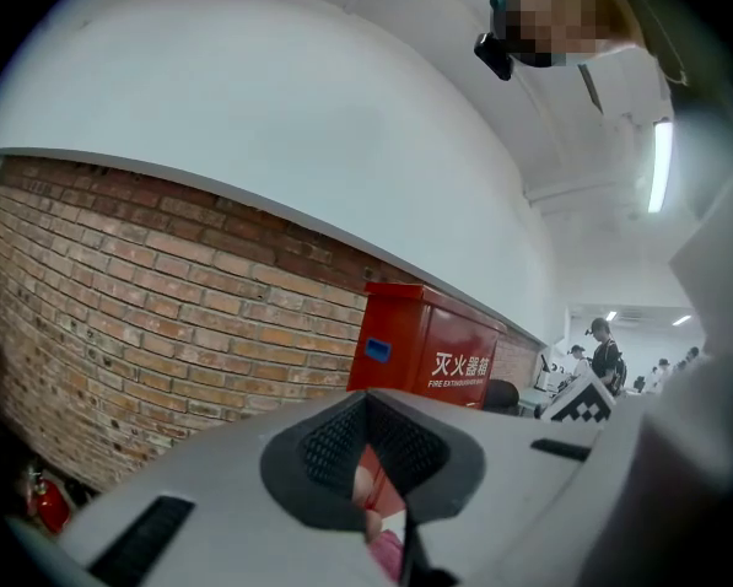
depth diff the surface at (371, 258) - the surface at (399, 194) (cm): 10.7
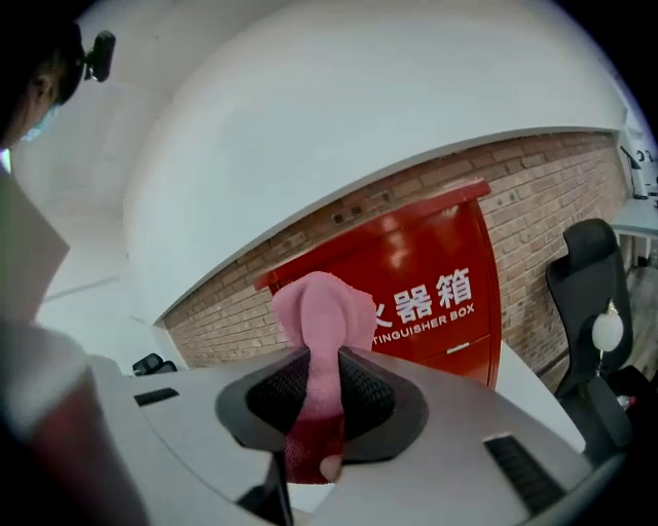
depth diff the surface at (192, 345) - the surface at (410, 337) (cm): 98.4
